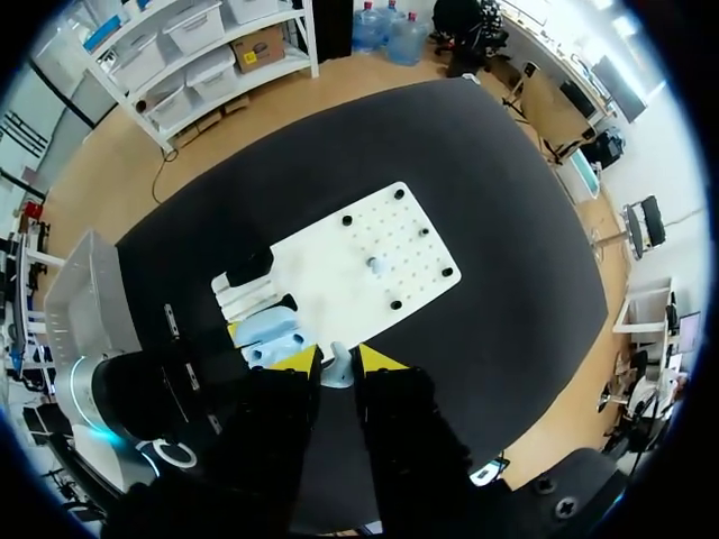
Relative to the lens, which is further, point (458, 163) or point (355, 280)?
point (458, 163)

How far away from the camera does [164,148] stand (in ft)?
3.648

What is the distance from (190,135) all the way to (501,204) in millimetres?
1729

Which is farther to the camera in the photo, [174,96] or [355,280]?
[174,96]

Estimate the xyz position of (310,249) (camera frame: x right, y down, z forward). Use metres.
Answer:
(-0.043, -0.015, 0.292)

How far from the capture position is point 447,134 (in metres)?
0.340

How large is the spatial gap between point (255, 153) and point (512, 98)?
2.042 metres

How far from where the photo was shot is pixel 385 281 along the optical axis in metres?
0.287

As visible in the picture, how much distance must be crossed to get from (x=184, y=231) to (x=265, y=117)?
4.195ft

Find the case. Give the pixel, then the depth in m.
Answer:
[271,332], 0.148 m

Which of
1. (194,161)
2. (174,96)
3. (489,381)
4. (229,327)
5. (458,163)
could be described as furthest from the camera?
(194,161)

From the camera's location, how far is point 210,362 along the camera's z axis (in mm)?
267

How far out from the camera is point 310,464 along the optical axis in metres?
0.241

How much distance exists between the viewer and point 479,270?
11.68 inches

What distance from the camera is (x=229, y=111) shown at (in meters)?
1.198

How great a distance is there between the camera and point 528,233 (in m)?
0.309

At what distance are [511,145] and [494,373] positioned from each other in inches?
16.43

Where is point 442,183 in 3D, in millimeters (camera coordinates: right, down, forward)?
(143, -117, 320)
